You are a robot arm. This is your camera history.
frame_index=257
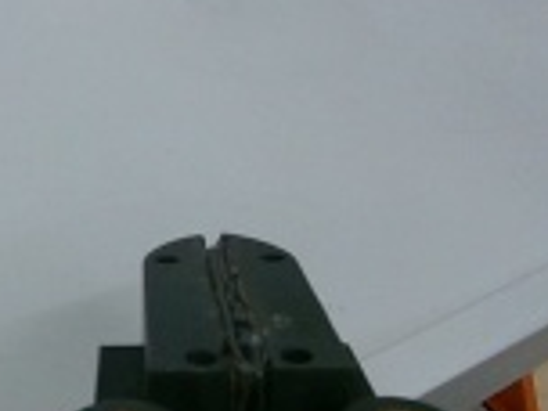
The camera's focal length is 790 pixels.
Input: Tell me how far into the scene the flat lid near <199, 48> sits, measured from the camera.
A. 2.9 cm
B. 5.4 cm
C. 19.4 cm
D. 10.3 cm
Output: C
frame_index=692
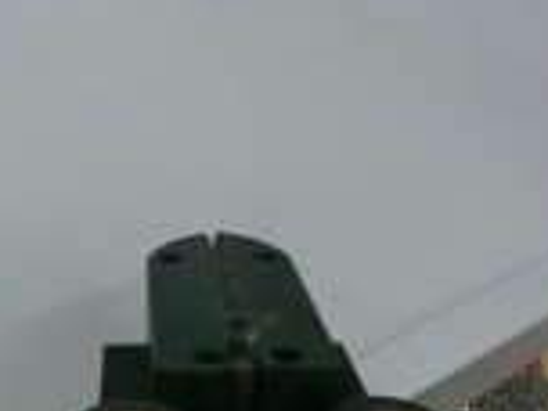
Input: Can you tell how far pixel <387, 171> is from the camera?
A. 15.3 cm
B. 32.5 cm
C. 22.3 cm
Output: A
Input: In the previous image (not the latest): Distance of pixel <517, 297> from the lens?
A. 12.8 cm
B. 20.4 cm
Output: A
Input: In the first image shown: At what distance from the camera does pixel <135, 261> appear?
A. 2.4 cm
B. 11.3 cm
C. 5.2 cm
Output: B
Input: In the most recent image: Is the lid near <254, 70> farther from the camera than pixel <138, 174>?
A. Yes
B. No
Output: A
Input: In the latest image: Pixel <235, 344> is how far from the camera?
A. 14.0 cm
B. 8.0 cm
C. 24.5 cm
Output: B
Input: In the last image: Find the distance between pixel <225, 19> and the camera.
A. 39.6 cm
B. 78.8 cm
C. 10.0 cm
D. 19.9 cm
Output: D
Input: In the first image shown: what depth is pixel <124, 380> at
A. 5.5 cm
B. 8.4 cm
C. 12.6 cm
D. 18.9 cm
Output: B
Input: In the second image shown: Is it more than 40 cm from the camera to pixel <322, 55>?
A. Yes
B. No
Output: B
